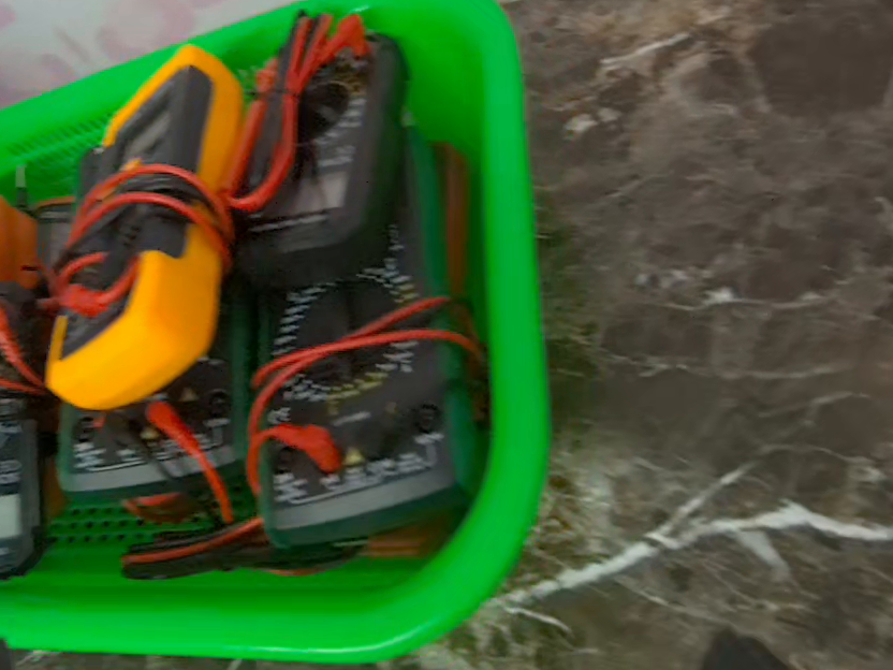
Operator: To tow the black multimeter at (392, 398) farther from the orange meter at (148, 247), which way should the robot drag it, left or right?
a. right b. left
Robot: a
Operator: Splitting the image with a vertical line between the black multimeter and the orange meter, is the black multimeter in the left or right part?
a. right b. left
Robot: a
